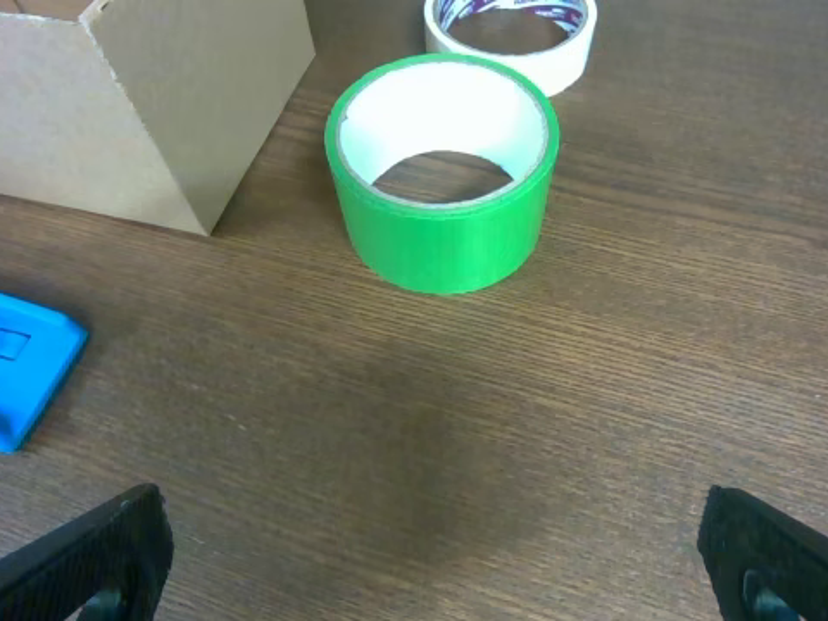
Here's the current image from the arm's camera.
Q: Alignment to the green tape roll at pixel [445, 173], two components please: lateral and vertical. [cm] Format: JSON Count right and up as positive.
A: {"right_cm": 0.1, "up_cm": 1.8}
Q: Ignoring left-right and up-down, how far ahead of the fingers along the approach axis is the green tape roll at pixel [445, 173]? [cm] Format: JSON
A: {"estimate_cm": 20.1}
